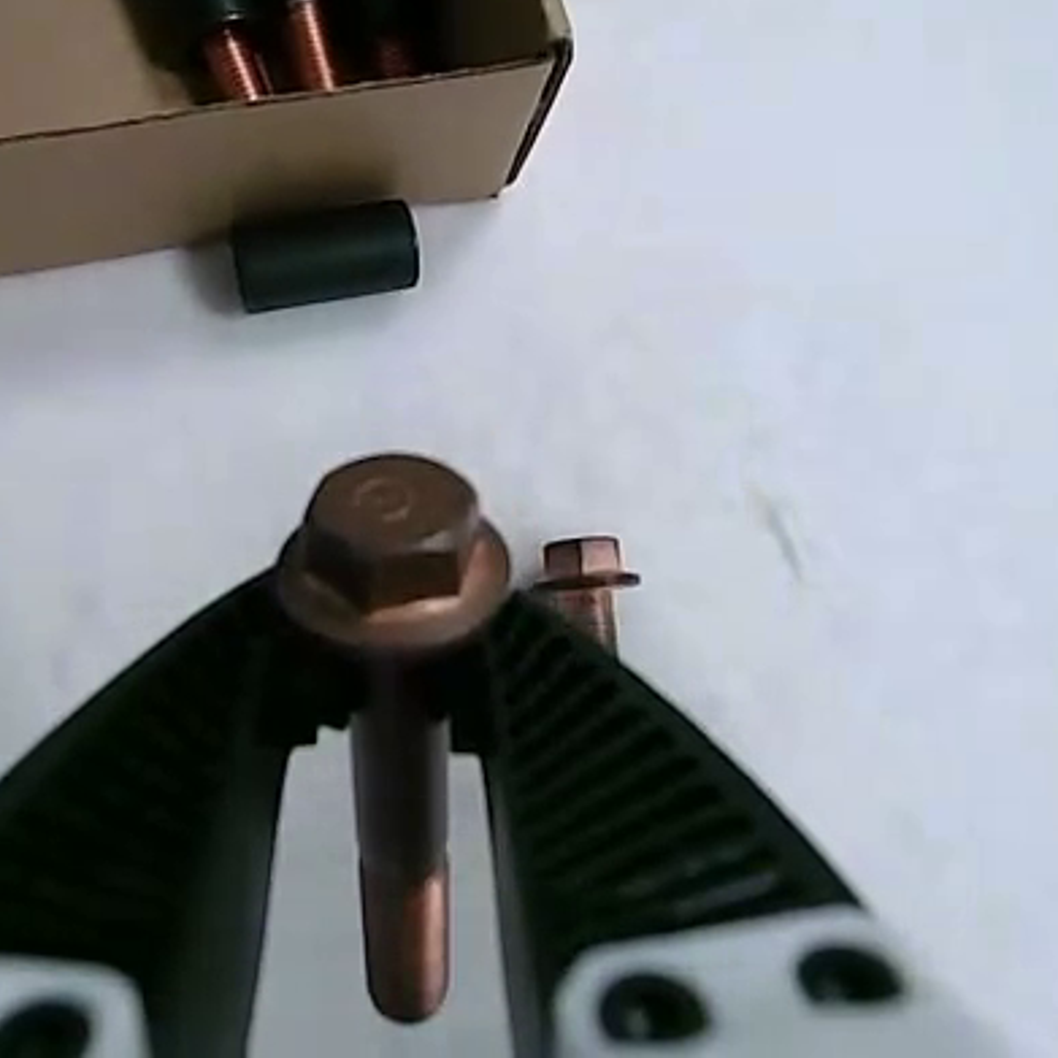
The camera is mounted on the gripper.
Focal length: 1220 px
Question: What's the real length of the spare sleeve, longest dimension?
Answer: about 44 millimeters

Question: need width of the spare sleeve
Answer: about 22 millimeters

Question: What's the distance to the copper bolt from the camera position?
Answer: about 123 millimeters

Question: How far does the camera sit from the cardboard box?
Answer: about 267 millimeters

